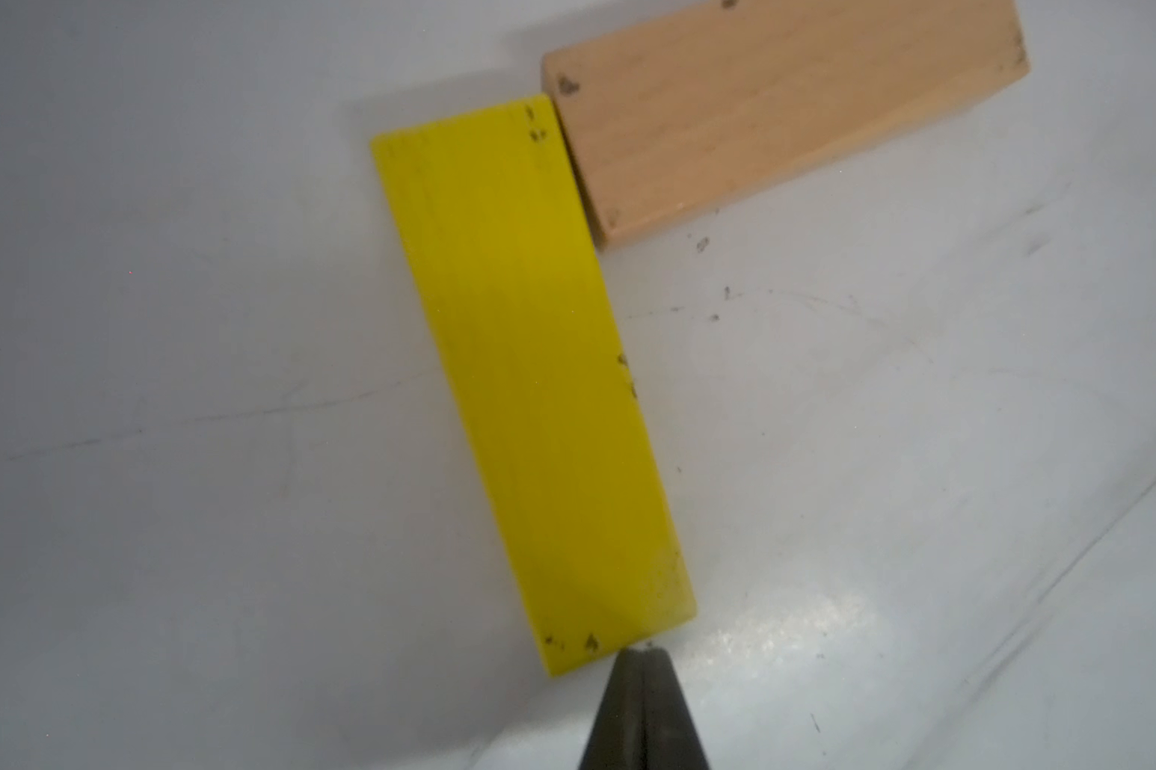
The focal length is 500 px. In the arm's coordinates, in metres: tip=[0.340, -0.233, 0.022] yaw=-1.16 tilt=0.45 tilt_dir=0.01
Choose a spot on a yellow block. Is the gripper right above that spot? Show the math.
Yellow block: at (478, 179)
Where the gripper would land: (634, 652)
Offset right in the picture ≈ -0.027 m
Offset up in the picture ≈ 0.083 m
Picture right, in the arm's axes = (cos(yaw), sin(yaw)) = (cos(-1.16), sin(-1.16)) = (0.399, -0.917)
Picture up, in the arm's axes = (-sin(yaw), cos(yaw)) = (0.917, 0.399)
Move = offset right × picture right + offset up × picture up = -0.027 × (0.399, -0.917) + 0.083 × (0.917, 0.399) = (0.065, 0.058) m
New position = tip + move = (0.340, -0.233) + (0.065, 0.058) = (0.405, -0.175) m
Distance to move = √(0.065² + 0.058²) = 0.087 m
Lined up (within 0.02 m)? 0.087 ≥ 0.02, so no
